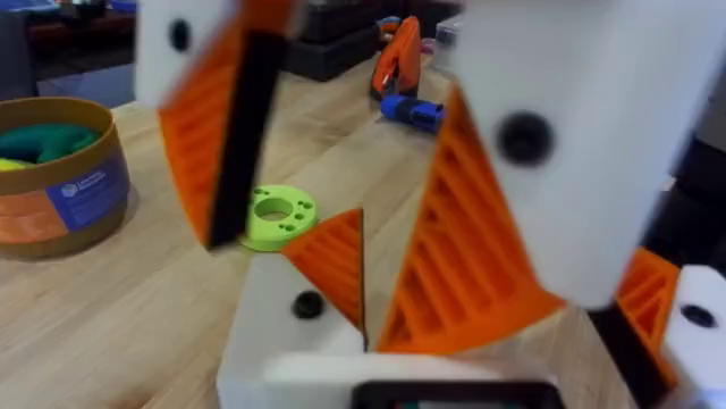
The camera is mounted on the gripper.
(1) Estimate depth: the surface at (351,109). (in metres) Answer in a sentence.
Solution: The camera is 0.66 m from the surface at (351,109).
(2) What's the z-distance of the surface at (126,23) from the camera? (in metres) Tell me briefly.
Solution: Estimated at 1.33 m.
(3) camera to the surface at (45,16) distance pls
(in metres) Answer in a sentence.
Solution: Its depth is about 1.18 m.
(4) Tell me how far into the scene the surface at (89,233) sits, measured from the camera. (in metres) Answer in a sentence.
Solution: I'd say 0.37 m.
(5) For this image, determine the depth of the surface at (41,83). (in metres) Answer in a sentence.
Solution: I'd estimate 1.25 m.
(6) How much distance separates the camera from the surface at (369,30)? (in metres) Answer in a sentence.
Solution: Its depth is about 0.83 m.
